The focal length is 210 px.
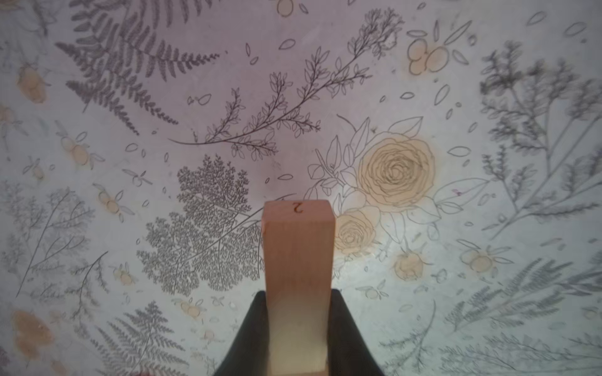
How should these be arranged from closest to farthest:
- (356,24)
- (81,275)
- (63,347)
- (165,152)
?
(356,24), (165,152), (81,275), (63,347)

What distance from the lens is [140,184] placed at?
14.1 centimetres

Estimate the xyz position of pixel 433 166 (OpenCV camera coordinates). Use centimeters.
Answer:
(7.0, -0.9, 10.9)

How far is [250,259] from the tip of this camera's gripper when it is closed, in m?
0.061

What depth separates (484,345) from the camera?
14.1 cm

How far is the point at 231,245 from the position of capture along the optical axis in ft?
0.478

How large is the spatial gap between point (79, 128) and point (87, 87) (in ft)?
0.087

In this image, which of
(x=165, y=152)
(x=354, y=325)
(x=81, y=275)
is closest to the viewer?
(x=354, y=325)

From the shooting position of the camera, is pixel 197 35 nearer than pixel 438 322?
Yes

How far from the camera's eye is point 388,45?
0.095 metres

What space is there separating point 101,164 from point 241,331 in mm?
144

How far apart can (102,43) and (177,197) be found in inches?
3.46

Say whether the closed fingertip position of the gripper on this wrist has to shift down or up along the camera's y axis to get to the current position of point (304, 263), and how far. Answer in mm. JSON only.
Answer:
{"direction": "up", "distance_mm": 26}

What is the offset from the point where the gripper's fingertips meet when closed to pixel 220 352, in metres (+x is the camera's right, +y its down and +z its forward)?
(-0.068, 0.087, 0.090)

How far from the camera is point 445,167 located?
10.8 centimetres

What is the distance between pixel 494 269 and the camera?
0.402ft

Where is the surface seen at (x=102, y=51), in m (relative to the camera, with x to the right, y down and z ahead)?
(-0.108, -0.068, 0.116)

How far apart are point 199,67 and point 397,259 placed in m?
0.152

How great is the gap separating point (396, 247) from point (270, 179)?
86mm

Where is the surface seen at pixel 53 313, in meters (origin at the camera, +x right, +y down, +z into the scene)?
(-0.236, 0.117, 0.204)

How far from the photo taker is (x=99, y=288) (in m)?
0.182

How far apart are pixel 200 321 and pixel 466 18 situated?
245mm

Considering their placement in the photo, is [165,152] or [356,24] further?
[165,152]

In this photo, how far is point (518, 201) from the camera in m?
0.108

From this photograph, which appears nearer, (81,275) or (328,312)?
(328,312)

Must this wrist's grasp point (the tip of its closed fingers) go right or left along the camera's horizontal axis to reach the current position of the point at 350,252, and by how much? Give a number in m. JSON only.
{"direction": "right", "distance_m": 0.033}

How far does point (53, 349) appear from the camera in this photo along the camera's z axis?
224mm
